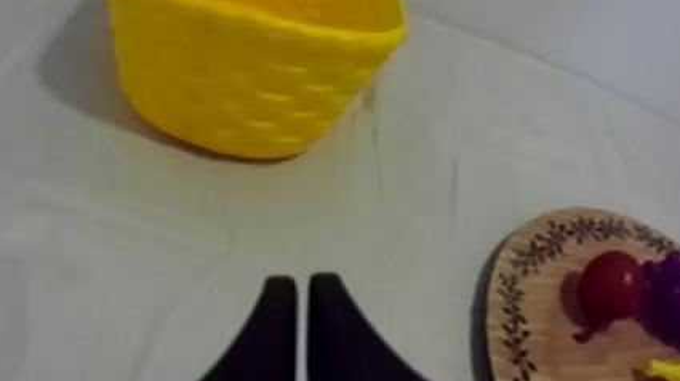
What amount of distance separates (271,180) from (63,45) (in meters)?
0.205

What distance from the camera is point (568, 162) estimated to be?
579 mm

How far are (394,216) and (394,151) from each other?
79 millimetres

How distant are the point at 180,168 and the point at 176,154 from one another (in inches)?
0.51

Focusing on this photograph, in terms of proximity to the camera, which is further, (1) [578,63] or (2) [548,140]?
(1) [578,63]

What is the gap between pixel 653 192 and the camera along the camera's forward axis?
0.592 metres

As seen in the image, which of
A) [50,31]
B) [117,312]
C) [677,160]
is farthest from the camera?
[677,160]

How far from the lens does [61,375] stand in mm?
269

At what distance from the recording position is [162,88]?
37.1 centimetres

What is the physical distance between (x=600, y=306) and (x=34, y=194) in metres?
0.382

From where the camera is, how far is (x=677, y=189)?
62.0cm

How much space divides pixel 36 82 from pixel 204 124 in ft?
0.466

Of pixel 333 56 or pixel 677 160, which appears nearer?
pixel 333 56

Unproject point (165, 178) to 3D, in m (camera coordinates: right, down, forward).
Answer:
(-0.112, -0.008, 0.390)

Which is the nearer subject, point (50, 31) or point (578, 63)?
point (50, 31)

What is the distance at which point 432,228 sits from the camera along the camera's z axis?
443 mm

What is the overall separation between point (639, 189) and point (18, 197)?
0.562m

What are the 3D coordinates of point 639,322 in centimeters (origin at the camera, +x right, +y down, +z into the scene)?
(23.6, 10.3, 43.8)

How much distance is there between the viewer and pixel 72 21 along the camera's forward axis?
0.473 metres

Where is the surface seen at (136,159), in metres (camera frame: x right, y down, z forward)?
(-0.134, -0.021, 0.394)

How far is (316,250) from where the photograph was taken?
0.391 meters

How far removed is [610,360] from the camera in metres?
0.396

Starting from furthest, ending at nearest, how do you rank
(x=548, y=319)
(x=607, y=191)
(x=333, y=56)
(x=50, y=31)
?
(x=607, y=191) → (x=50, y=31) → (x=548, y=319) → (x=333, y=56)
